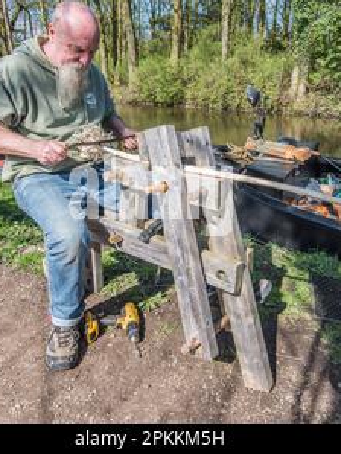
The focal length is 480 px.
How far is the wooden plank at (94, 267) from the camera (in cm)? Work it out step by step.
Edge pixels: (94, 242), (96, 292)
Real size ≈ 34.5 cm
Size in the image = √((96 − 94)² + (292 − 242)²) = 50 px
Depth = focal length × real size / size in the image = 480 × 34.5 / 50 = 331.2 cm
